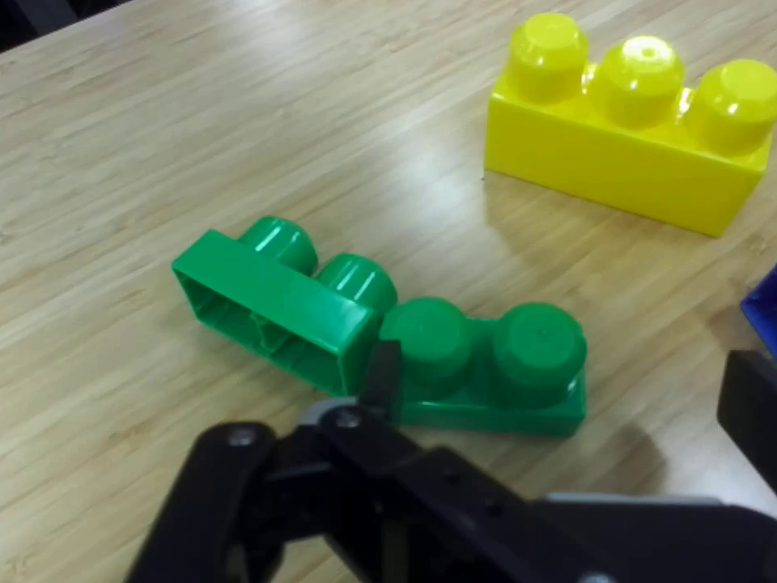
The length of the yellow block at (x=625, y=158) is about 9.3cm.
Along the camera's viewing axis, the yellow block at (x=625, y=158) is 20.5cm out.
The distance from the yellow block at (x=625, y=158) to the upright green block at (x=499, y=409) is 9.9cm.
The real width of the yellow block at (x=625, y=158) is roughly 6.0cm.
